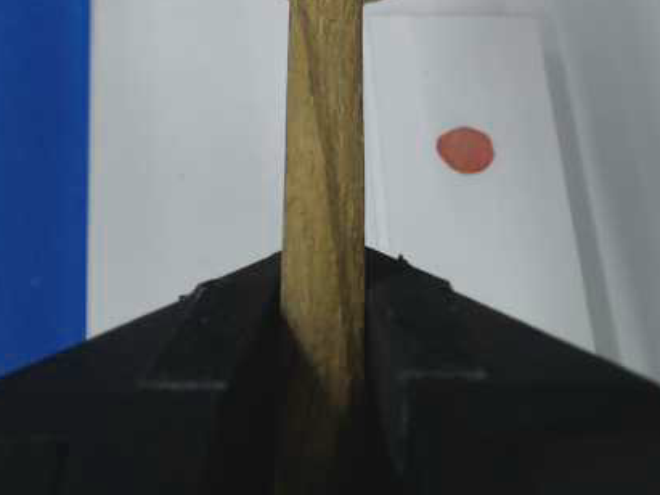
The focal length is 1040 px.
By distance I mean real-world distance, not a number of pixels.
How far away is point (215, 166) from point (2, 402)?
9.19 inches

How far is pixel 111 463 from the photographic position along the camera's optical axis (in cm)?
7.3

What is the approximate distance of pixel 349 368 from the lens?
0.395ft

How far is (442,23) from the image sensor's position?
1.038 ft

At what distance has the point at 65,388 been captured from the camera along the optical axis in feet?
0.28

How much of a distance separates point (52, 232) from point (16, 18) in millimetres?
75

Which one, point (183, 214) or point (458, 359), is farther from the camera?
point (183, 214)

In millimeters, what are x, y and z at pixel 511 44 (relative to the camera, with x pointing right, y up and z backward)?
(55, 62, -315)

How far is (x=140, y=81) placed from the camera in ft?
1.06

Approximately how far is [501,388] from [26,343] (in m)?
0.23

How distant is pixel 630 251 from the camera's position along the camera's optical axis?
30.9 centimetres

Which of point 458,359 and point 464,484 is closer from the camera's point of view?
point 464,484

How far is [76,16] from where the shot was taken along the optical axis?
0.33 metres

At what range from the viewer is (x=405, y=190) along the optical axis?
0.29 meters

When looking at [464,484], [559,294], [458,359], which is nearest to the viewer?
[464,484]

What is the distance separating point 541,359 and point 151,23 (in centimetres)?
26.3

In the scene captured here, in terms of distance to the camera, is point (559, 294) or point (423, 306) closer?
point (423, 306)

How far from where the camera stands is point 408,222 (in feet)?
0.95

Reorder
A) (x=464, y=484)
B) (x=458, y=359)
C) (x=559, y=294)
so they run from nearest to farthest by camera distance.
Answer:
(x=464, y=484), (x=458, y=359), (x=559, y=294)

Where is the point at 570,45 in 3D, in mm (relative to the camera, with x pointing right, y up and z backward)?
(78, 65, -335)

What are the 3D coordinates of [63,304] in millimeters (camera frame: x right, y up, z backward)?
(-75, -16, -295)
